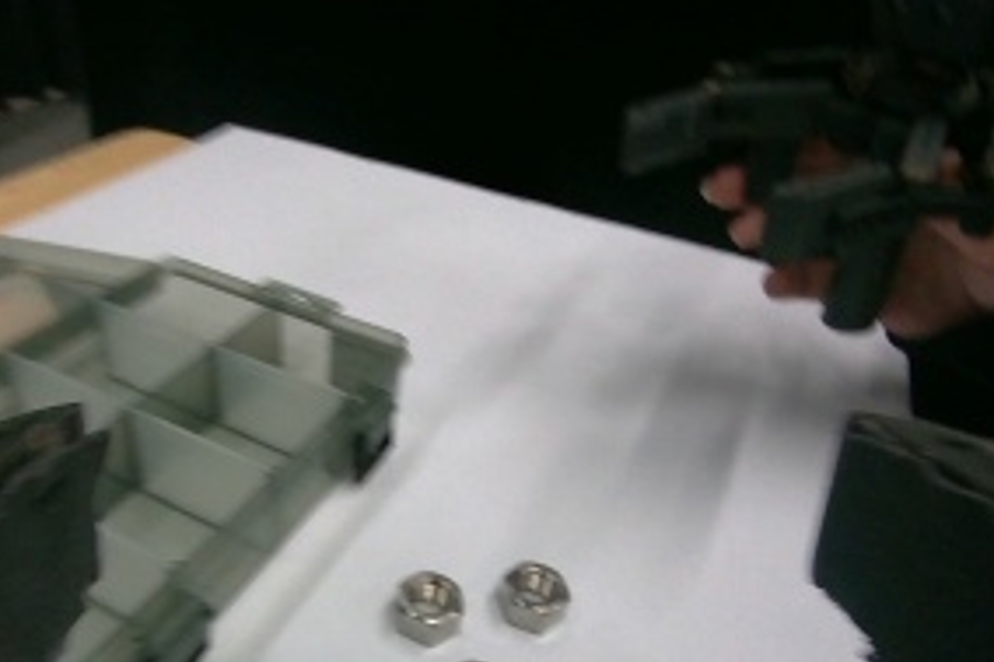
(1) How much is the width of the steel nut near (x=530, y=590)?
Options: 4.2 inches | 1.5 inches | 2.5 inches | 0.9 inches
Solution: 0.9 inches
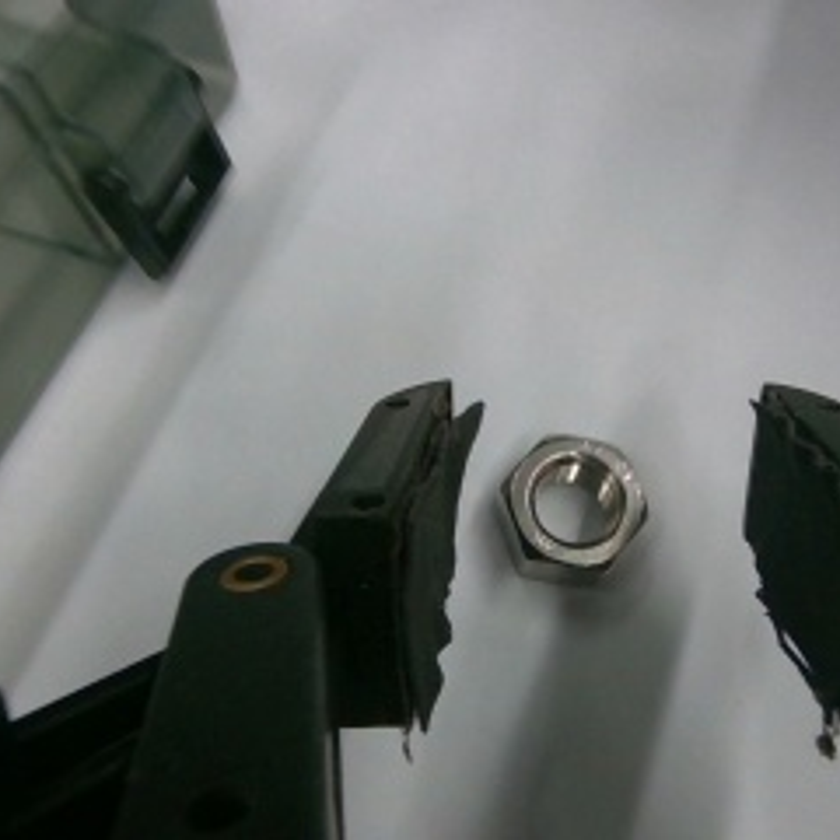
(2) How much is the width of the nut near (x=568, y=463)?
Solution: 0.9 inches
